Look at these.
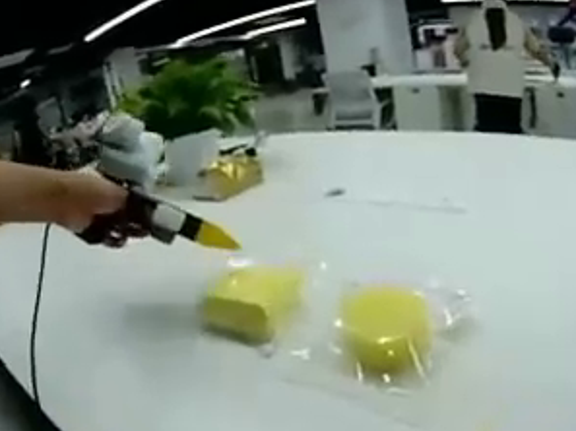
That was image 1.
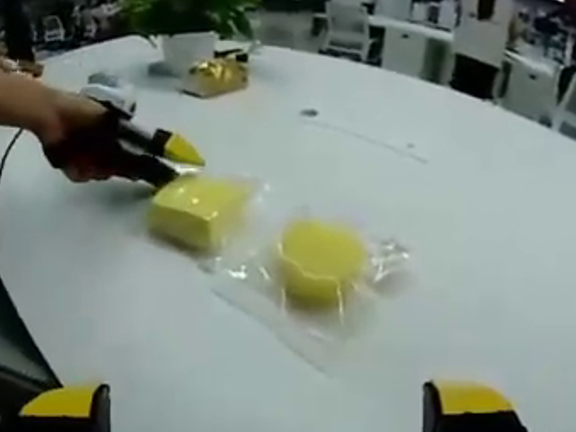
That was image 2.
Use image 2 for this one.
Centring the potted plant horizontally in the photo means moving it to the right.
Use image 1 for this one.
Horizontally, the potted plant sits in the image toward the left.
